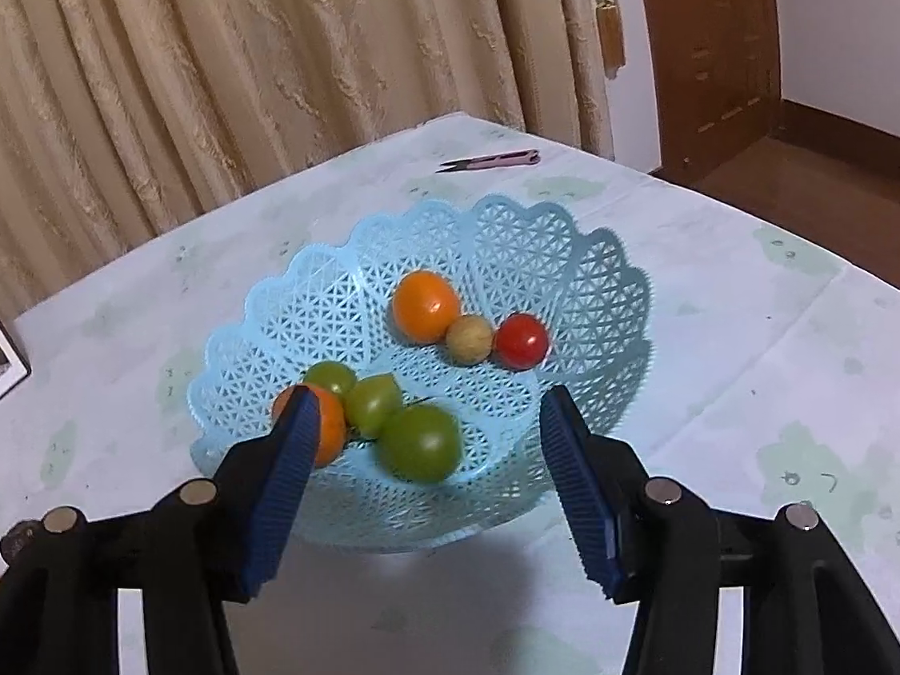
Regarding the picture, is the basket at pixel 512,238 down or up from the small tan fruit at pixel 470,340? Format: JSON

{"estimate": "up"}

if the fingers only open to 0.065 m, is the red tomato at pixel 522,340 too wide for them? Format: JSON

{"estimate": false}

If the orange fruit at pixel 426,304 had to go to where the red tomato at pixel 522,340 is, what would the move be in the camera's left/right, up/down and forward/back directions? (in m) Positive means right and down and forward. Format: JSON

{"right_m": 0.045, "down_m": 0.015, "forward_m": -0.031}

